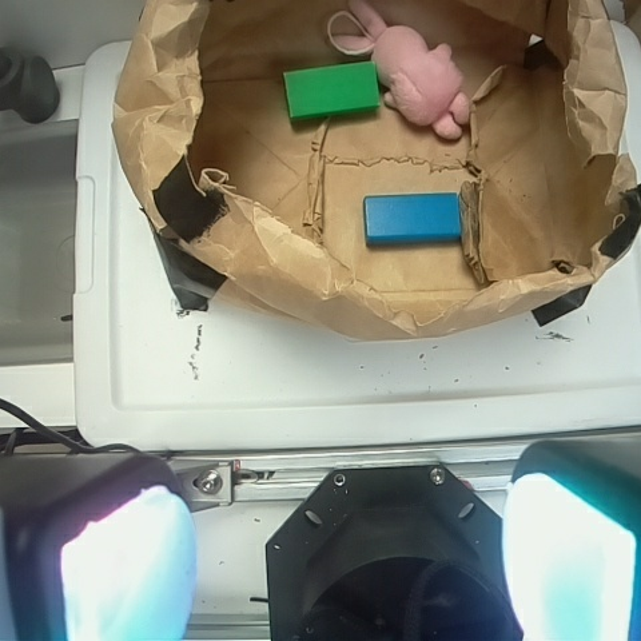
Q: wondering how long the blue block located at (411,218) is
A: 6.2 cm
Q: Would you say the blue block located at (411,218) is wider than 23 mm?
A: yes
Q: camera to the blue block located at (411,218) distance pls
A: 28.5 cm
